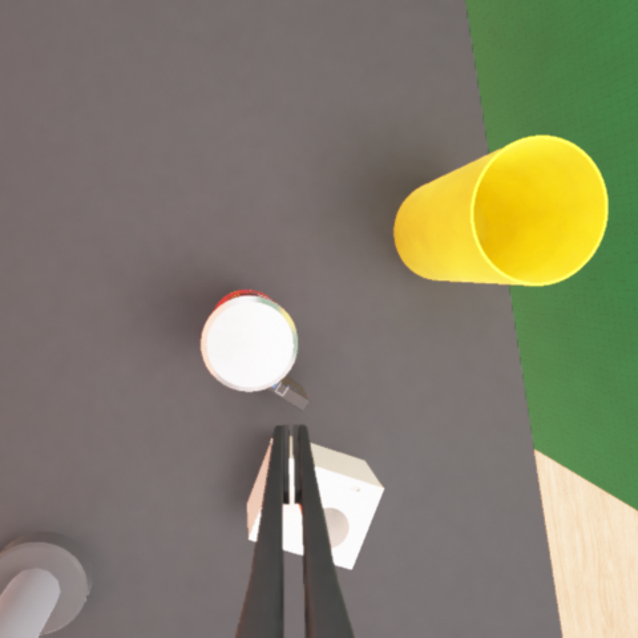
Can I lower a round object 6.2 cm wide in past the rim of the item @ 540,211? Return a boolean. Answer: true
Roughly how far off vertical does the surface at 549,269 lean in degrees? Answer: 0°
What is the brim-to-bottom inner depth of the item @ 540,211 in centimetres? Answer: 14.6 cm
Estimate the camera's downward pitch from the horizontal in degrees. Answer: 78°
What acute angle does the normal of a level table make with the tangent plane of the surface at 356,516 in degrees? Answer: 89°
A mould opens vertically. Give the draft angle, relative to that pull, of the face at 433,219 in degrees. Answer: 0°
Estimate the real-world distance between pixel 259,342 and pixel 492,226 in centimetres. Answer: 26.7 cm
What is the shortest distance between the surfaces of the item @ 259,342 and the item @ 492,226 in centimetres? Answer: 12.7 cm
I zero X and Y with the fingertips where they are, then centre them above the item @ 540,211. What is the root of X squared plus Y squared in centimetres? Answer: 19.9 cm
